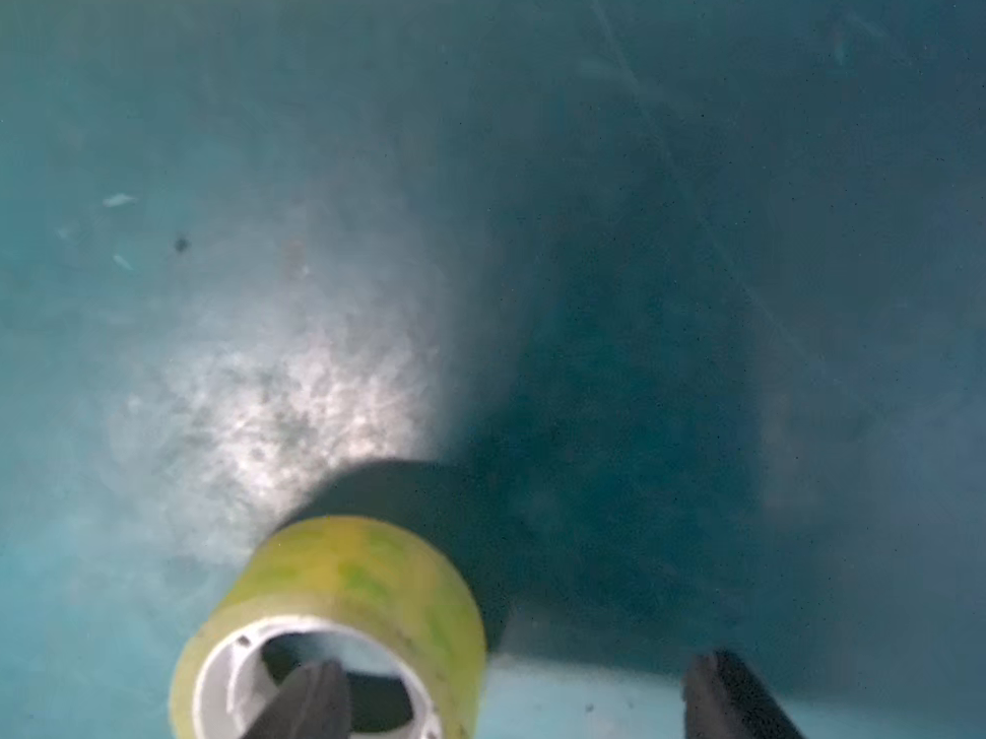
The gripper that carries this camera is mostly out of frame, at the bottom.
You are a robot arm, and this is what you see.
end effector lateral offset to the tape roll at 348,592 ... Left: 20 millimetres.
